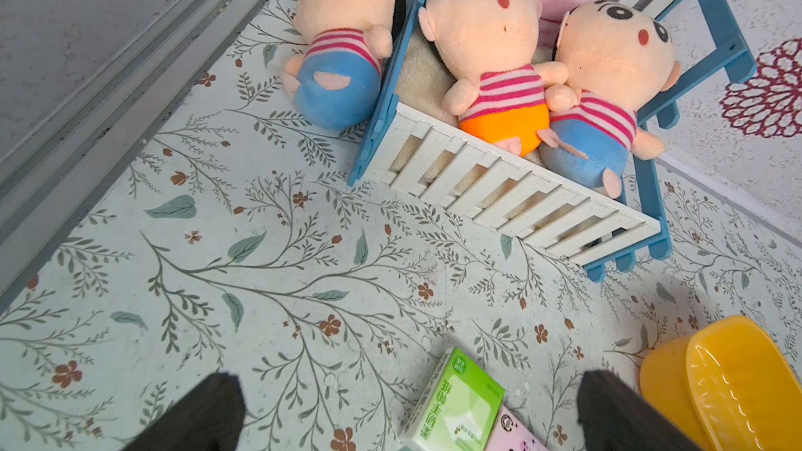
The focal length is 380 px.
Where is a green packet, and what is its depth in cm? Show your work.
Position in the image: (448, 427)
Edges: (421, 395), (490, 434)
Size in the image = sqrt((490 - 421)**2 + (434 - 395)**2) = 79 px
Physical size ~ 5.7 cm
Depth = focal length * physical size / size in the image = 380 * 5.7 / 79 = 27.4 cm
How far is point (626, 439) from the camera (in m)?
0.08
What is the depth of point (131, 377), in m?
0.24
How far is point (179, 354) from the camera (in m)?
0.25
